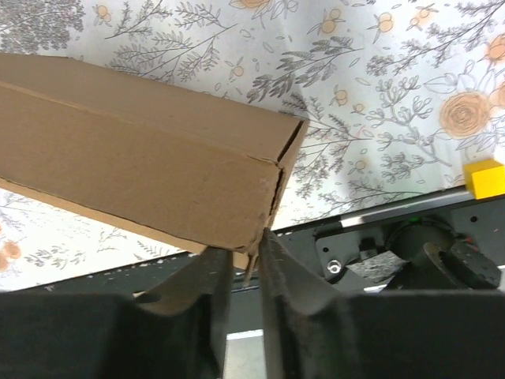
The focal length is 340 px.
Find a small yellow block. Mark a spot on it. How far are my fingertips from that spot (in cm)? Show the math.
Where the fingertips would meet: pixel (245, 235), depth ~ 14.9 cm
Small yellow block: pixel (486, 179), depth ~ 28.8 cm
Forward = object depth - fingertip depth = 28.8 - 14.9 = 13.9 cm
Right of the fingertips ~ 20.5 cm
Down from the fingertips ~ -3.0 cm
Distance = sqrt(forward**2 + right**2 + down**2) = sqrt(13.9**2 + 20.5**2 + (-3.0)**2) = 24.9 cm
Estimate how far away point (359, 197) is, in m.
0.342
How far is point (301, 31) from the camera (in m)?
0.303
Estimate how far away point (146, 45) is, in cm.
33.7
